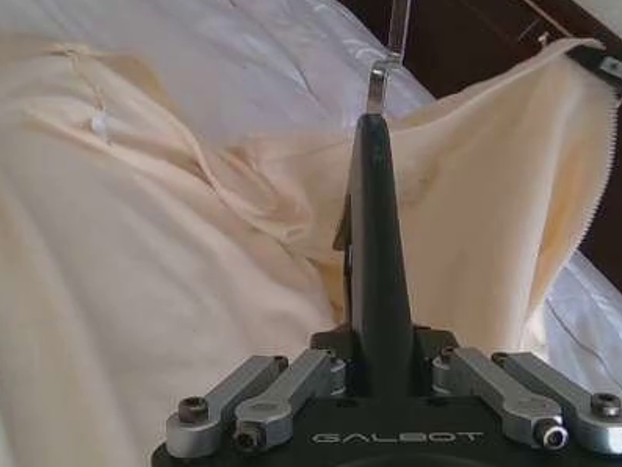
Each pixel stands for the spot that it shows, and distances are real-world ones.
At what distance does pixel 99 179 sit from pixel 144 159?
0.053m

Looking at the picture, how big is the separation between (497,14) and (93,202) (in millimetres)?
1934

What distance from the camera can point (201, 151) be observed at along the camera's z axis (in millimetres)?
505

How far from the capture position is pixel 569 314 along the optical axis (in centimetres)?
97.7

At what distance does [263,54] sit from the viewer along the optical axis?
980mm

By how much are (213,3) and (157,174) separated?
0.647m

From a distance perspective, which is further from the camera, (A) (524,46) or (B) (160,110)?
(A) (524,46)

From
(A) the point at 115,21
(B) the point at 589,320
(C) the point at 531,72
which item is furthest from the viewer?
(B) the point at 589,320

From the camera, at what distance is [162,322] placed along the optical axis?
35.7 cm

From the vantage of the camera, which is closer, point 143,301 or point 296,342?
point 143,301

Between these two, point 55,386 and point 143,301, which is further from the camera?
point 143,301

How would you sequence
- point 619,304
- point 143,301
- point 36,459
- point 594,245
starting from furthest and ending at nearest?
point 594,245 > point 619,304 > point 143,301 > point 36,459

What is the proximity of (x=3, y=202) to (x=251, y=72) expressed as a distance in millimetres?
570

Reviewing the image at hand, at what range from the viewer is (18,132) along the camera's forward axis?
14.32 inches

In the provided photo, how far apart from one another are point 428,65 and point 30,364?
6.718ft

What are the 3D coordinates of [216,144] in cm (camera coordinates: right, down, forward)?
(-9.2, -8.7, 60.8)

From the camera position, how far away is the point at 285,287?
477mm

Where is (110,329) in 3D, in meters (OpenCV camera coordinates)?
(-0.102, 0.049, 0.323)

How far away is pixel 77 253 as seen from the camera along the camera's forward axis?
13.39 inches

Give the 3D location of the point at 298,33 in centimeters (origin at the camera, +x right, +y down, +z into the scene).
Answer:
(-2.3, -37.9, 115.5)

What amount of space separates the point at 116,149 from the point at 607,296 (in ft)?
4.247

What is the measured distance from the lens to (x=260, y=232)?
50.9 centimetres

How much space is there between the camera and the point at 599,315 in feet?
3.476
